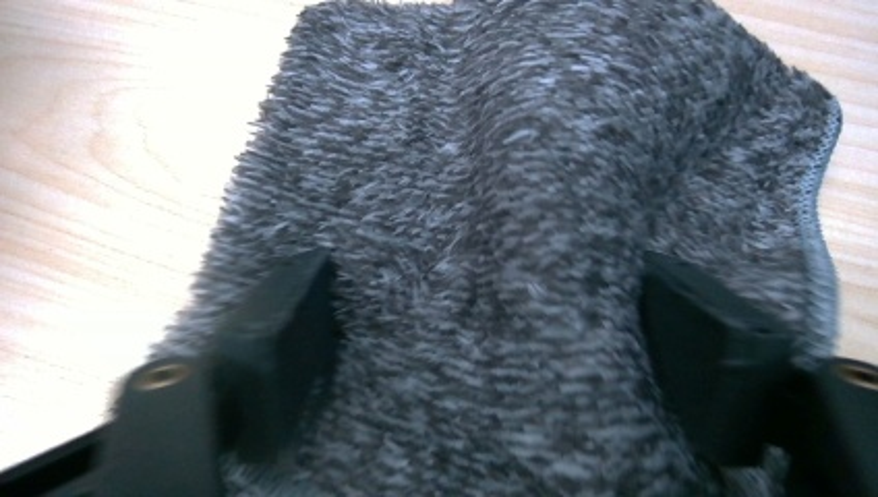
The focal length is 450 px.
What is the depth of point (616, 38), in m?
0.09
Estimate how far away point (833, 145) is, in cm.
10.6
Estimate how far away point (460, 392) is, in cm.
8.0
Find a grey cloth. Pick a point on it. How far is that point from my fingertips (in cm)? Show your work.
Where the fingertips would meet: at (473, 283), depth: about 11.2 cm
Grey cloth: at (502, 141), depth: about 8.4 cm
Ahead = object depth - fingertip depth = 8.4 - 11.2 = -2.8 cm
Right of the fingertips: about 0.3 cm
Down from the fingertips: about -2.8 cm
Straight-line distance = sqrt(ahead^2 + right^2 + down^2) = sqrt((-2.8)^2 + 0.3^2 + (-2.8)^2) = 4.0 cm
